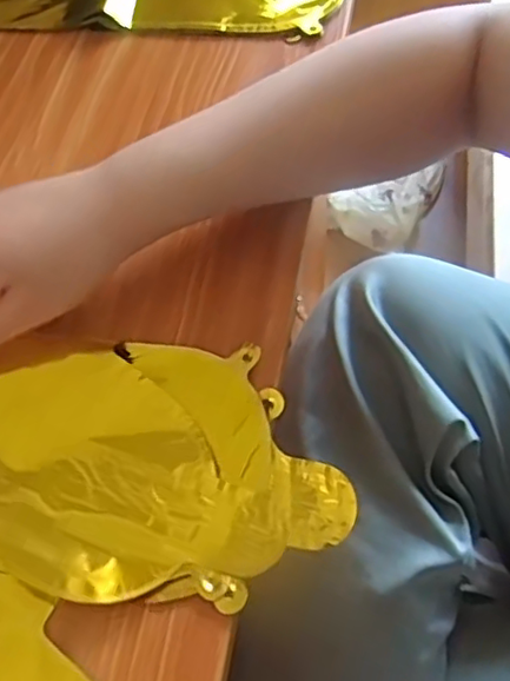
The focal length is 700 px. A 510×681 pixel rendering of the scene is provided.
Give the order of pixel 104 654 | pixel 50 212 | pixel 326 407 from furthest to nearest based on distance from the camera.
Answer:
pixel 326 407
pixel 50 212
pixel 104 654

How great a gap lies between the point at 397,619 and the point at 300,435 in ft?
0.405

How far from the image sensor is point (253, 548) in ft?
1.106

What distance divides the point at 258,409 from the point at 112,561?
98 mm

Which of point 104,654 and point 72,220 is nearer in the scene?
point 104,654

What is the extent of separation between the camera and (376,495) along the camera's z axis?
46.0 centimetres

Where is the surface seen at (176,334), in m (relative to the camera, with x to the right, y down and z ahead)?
(-0.044, -0.004, 0.392)

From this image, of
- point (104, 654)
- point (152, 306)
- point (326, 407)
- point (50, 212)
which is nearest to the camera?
point (104, 654)

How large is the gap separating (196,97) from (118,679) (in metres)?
0.374

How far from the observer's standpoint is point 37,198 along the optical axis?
35.8 cm

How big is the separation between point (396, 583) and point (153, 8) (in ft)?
1.495

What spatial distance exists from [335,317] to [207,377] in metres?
0.164

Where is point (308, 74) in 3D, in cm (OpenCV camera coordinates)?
(2.9, -14.7, 37.7)

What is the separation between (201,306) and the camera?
0.398 m

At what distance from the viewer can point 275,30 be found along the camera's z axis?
20.54 inches

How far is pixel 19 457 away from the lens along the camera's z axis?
0.356 m

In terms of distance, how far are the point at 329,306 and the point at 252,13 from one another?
9.45 inches

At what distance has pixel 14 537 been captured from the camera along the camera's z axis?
338 mm

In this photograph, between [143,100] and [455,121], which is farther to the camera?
[143,100]

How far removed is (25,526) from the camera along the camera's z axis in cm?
34.0

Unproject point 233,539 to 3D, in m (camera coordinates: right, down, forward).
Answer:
(-0.010, 0.090, 0.339)

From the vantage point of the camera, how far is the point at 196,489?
0.349 metres

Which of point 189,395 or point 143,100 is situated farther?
point 143,100
